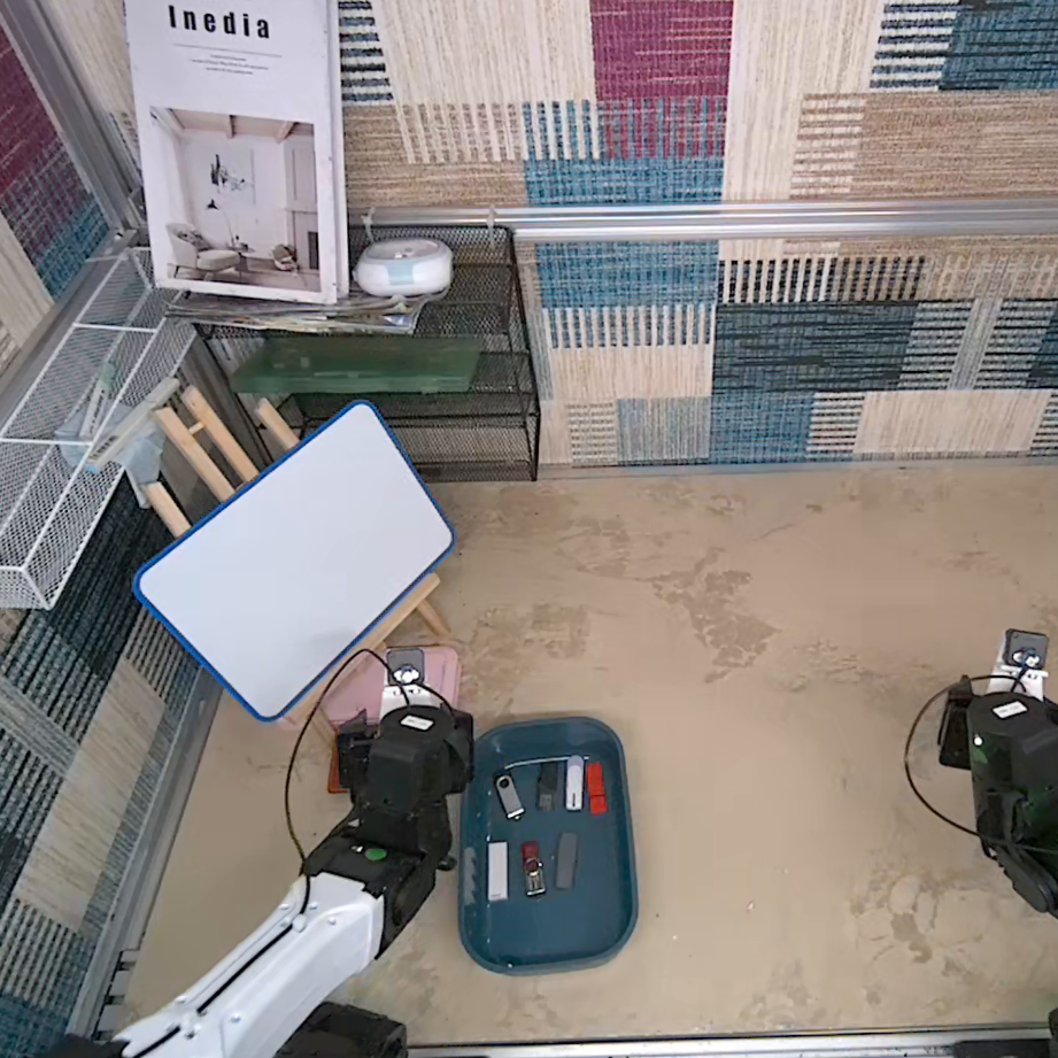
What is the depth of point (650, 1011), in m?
0.807
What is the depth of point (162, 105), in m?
0.781
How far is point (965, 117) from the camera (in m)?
0.896
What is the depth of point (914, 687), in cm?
101.4
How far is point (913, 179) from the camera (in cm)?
95.0
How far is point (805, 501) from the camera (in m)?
1.203
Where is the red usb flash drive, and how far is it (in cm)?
(600, 803), 91.0 cm
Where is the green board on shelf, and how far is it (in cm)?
(283, 363), 101.2 cm
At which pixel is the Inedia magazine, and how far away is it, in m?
(239, 99), 0.777 m
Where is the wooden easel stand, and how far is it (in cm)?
(208, 471), 82.5 cm
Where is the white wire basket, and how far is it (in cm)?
(6, 543), 70.9 cm
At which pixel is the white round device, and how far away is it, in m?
(393, 265), 0.884 m
